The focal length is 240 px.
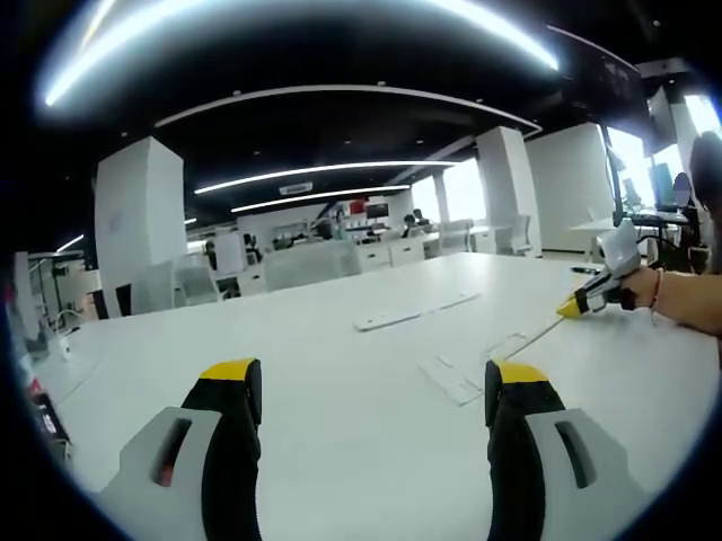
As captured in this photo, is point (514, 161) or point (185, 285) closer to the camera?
point (185, 285)

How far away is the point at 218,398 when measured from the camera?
0.227 feet

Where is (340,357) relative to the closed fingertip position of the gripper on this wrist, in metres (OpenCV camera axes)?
(-0.053, 0.112, 0.291)

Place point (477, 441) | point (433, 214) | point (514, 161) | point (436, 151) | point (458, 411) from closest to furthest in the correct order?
point (477, 441), point (458, 411), point (514, 161), point (436, 151), point (433, 214)

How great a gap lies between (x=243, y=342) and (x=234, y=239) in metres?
2.354

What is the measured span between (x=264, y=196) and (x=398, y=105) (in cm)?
375.6

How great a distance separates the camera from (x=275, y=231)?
17.148 feet

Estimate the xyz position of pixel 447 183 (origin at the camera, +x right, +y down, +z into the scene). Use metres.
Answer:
(1.934, -2.162, 5.562)

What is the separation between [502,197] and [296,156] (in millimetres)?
3924

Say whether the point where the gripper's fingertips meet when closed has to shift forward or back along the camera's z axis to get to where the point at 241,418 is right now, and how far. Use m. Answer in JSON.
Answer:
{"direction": "back", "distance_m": 0.058}

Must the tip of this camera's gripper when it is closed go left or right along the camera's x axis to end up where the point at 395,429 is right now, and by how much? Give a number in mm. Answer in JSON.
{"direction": "right", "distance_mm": 29}

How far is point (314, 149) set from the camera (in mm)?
3969

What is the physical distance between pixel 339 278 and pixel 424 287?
0.500 meters

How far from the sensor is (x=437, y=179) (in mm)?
5527

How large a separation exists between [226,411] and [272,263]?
3.818 ft

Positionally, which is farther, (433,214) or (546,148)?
(433,214)

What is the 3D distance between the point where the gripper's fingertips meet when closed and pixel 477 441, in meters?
0.157

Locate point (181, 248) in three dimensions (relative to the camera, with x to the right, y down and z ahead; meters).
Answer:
(-2.462, -0.265, 2.394)

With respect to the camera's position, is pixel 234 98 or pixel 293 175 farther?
pixel 293 175

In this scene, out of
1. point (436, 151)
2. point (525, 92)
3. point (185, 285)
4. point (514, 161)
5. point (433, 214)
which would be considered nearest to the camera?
point (185, 285)

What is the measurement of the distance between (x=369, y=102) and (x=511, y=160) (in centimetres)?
261.7

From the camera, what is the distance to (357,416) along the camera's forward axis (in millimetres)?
243

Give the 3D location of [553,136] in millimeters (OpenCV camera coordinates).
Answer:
(3674, -2654, 3198)

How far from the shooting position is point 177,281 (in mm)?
1952

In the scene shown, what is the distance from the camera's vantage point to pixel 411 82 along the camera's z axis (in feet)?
8.049

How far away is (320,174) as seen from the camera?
16.384ft

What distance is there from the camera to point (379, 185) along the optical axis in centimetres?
548.6
